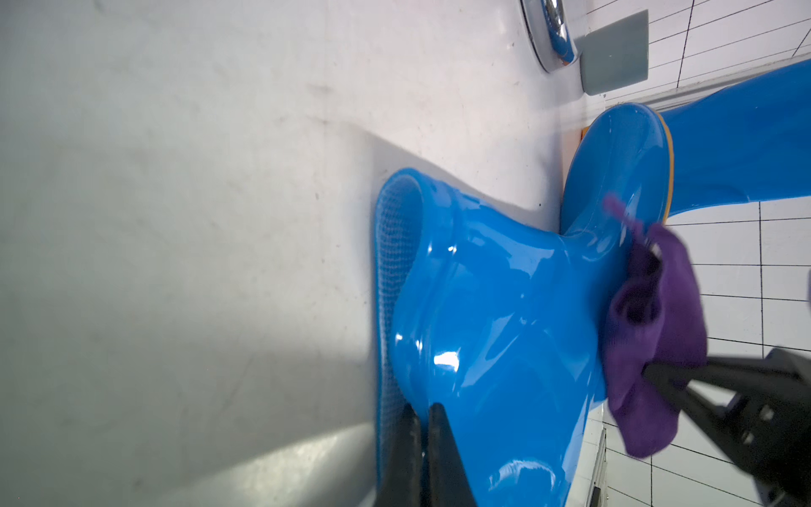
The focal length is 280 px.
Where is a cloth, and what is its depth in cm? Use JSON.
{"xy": [654, 321], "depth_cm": 19.6}
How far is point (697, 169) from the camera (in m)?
0.316
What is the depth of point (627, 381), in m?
0.220
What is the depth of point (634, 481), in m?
0.628
